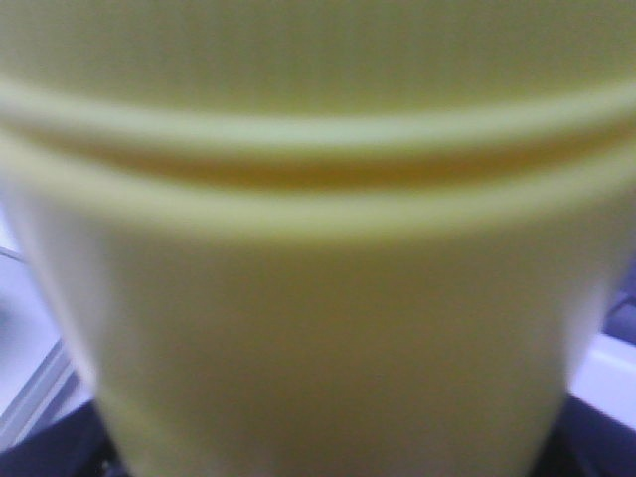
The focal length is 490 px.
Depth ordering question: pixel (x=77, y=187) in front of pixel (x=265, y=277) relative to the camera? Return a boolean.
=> false
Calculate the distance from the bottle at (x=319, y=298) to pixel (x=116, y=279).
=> about 4.7 cm
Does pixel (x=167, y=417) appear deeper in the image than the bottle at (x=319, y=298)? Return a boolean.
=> false
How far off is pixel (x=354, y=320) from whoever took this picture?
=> about 9.2 cm
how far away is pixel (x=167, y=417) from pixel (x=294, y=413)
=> about 2.0 cm
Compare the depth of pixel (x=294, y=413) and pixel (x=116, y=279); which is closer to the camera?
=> pixel (x=294, y=413)
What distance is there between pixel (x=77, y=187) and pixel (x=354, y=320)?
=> about 9.8 cm
